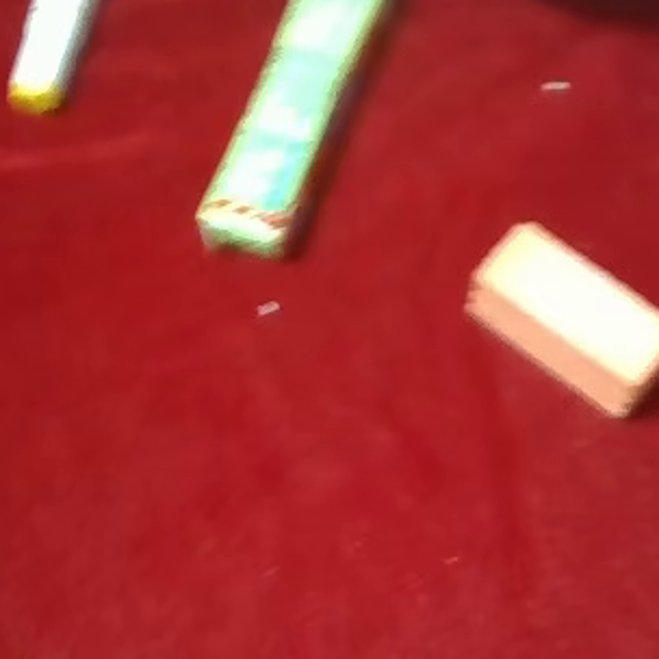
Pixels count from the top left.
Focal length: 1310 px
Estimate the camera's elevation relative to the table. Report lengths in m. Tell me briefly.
The camera is at 0.444 metres.
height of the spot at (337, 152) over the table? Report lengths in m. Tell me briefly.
Its height is 0.000 metres.
